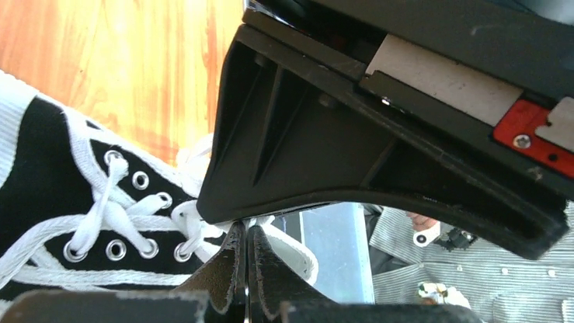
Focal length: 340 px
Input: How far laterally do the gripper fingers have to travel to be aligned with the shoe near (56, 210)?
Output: I'd say 7.3 cm left.
